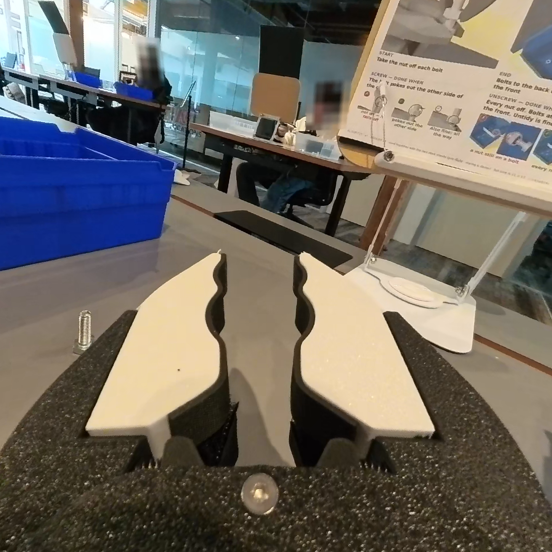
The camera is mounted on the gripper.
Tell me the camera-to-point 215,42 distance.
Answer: 461.7cm.
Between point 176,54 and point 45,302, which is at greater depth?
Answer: Point 176,54.
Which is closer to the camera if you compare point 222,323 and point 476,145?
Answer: Point 222,323.
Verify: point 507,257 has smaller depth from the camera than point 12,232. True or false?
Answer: False.
